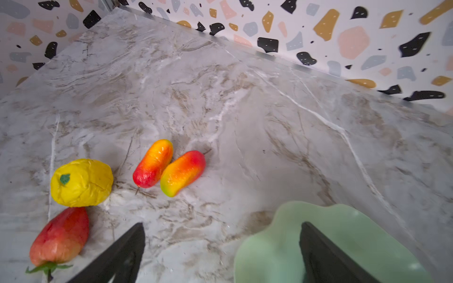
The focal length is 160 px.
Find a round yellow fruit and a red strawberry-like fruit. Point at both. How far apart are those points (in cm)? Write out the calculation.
Round yellow fruit: pixel (82, 180), depth ≈ 21.9 cm
Red strawberry-like fruit: pixel (60, 241), depth ≈ 20.3 cm
Difference across the image ≈ 7.1 cm
Depth difference = 21.9 − 20.3 = 1.6 cm
Distance = √(difference across the image² + depth difference²) = √(7.1² + 1.6²) = 7.3 cm
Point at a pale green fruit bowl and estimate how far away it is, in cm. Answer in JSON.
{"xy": [268, 260], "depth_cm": 20.3}
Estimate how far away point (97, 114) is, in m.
0.335
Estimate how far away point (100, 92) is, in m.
0.358
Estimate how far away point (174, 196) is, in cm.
26.6
